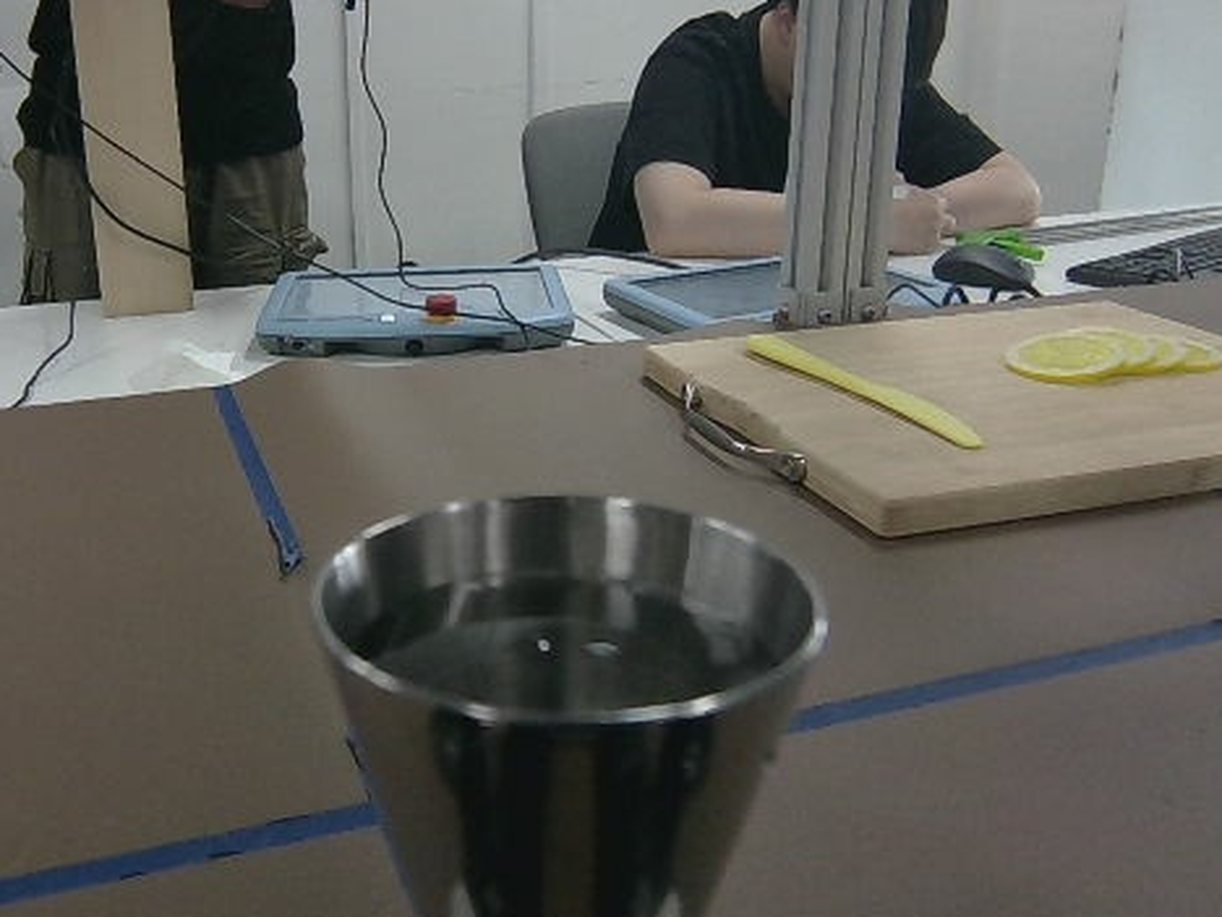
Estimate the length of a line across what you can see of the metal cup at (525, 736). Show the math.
Physical size ≈ 6.4 cm
Endpoints: (353, 736), (776, 736)
Size in the image = 776 - 353 = 423 px
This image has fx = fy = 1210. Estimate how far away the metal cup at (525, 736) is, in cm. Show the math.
Depth = focal length * physical size / size in the image = 1210 * 6.4 / 423 = 18.3 cm
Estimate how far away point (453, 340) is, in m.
1.10
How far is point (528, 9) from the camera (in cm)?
267.0
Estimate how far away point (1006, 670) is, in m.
0.40
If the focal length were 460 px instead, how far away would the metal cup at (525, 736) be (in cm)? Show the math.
Depth = focal length * physical size / size in the image = 460 * 6.4 / 423 = 7.0 cm
